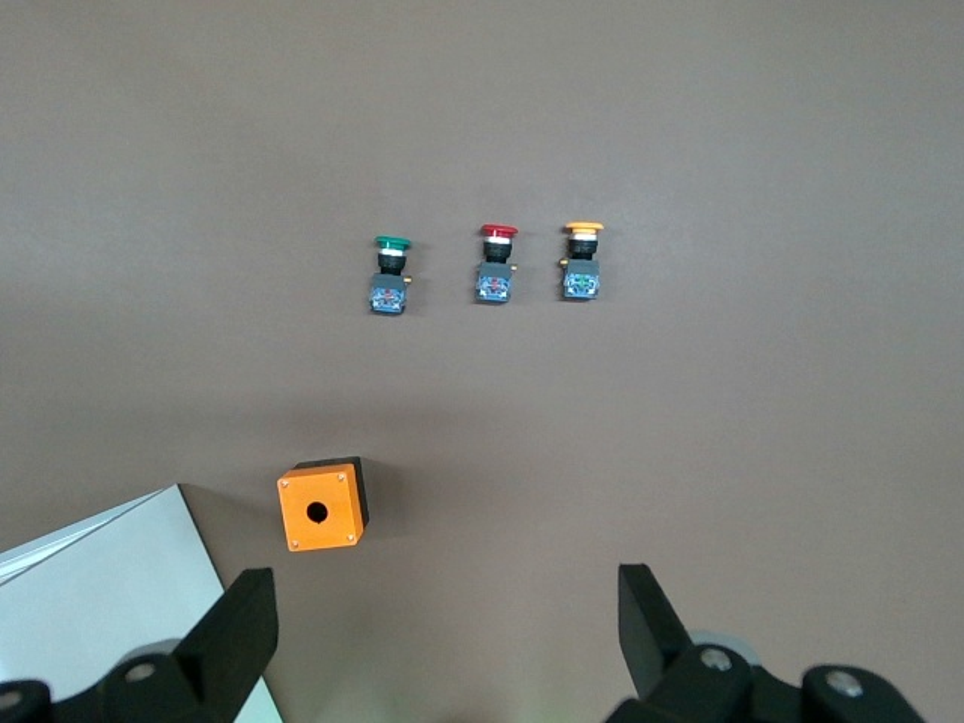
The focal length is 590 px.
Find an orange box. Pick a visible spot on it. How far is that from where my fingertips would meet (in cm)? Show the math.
Where the fingertips would meet: at (446, 576), depth ~ 16.4 cm
Orange box: at (320, 493), depth ~ 58.9 cm
Ahead = object depth - fingertip depth = 58.9 - 16.4 = 42.5 cm
Right of the fingertips ~ -15.6 cm
Down from the fingertips ~ 7.1 cm
Distance = sqrt(ahead**2 + right**2 + down**2) = sqrt(42.5**2 + (-15.6)**2 + 7.1**2) = 45.8 cm
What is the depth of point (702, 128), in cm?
60.4
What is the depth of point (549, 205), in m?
0.62
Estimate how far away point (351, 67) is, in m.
0.60
